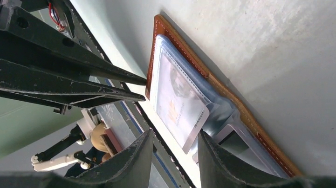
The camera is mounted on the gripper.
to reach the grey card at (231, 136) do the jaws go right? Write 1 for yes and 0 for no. 1
